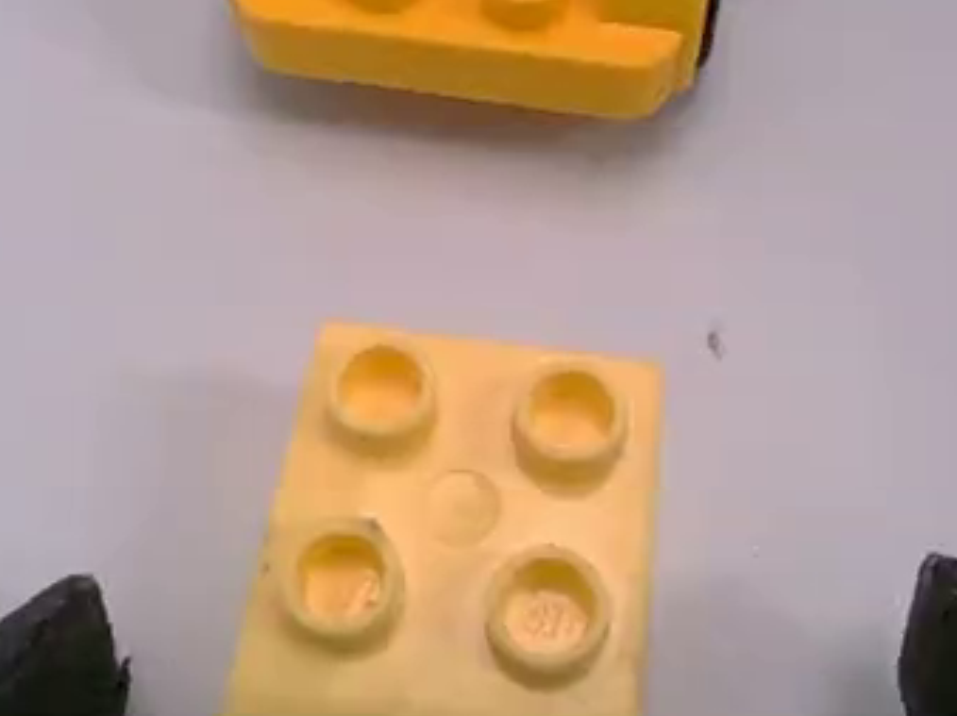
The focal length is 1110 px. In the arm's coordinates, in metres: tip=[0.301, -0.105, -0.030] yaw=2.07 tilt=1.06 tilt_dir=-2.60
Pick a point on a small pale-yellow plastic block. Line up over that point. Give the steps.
Small pale-yellow plastic block: pixel (431, 669)
Where the gripper would land: (508, 626)
Gap right in the image ≈ -0.005 m
Gap up in the image ≈ -0.007 m
Image right, in the arm's axes = (cos(yaw), sin(yaw)) = (cos(2.07), sin(2.07)) = (-0.479, 0.878)
Image up, in the arm's axes = (-sin(yaw), cos(yaw)) = (-0.878, -0.479)
Move = gap right × image right + gap up × image up = -0.005 × (-0.479, 0.878) + (-0.007) × (-0.878, -0.479) = (0.009, -0.001) m
New position = tip + move = (0.301, -0.105) + (0.009, -0.001) = (0.310, -0.106) m
Length of the move = √(0.009² + (-0.001)²) = 0.009 m
Lined up before the move (within 0.02 m)? 0.009 < 0.02, so yes
